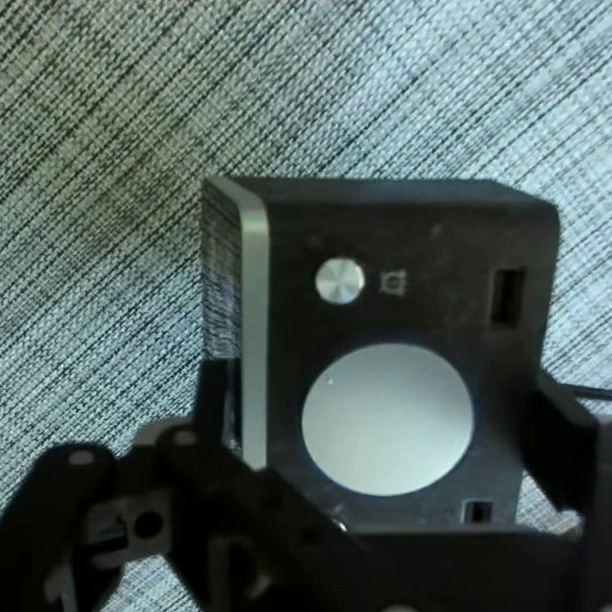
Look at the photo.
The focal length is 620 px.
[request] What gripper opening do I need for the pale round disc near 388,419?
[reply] 1.6 inches
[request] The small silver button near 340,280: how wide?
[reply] 0.4 inches
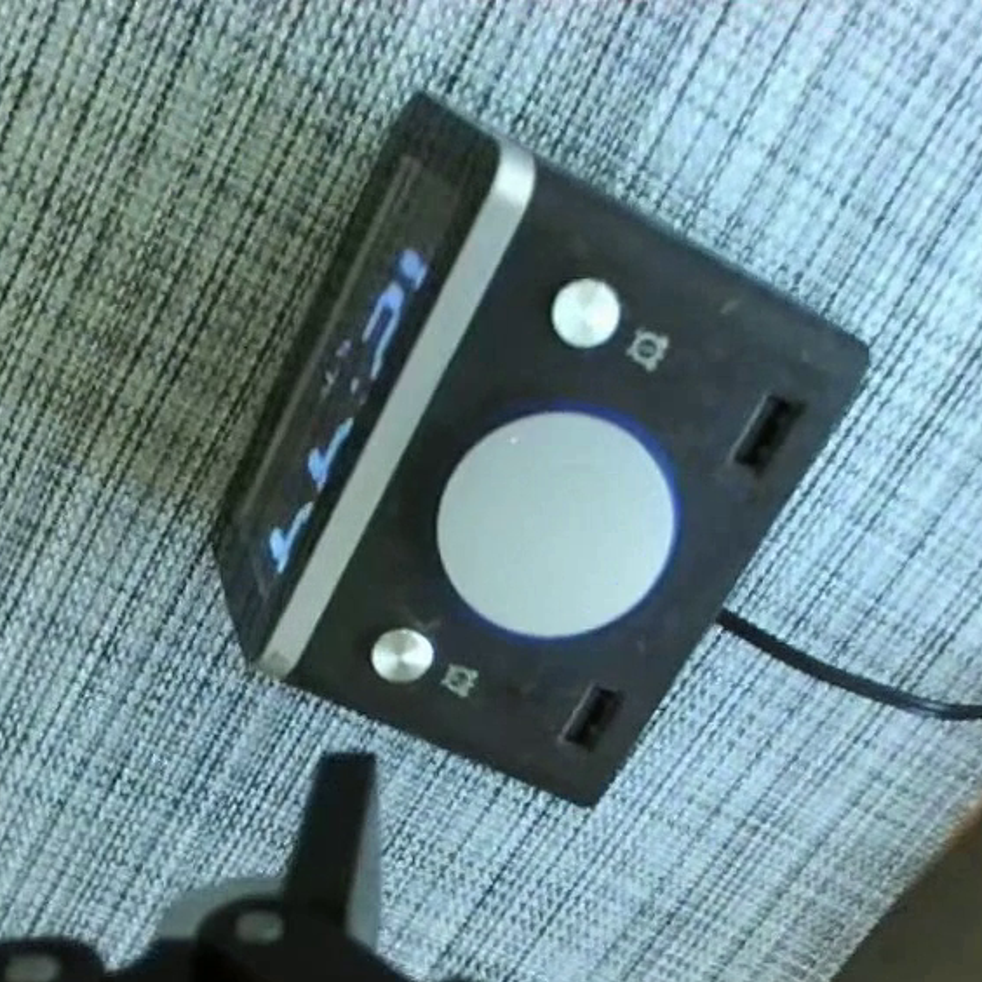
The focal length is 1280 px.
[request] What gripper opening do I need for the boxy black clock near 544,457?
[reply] 3.7 inches
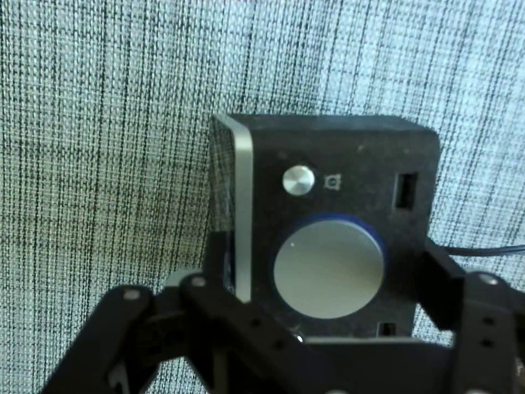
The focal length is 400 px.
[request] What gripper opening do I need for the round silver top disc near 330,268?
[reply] 1.5 inches
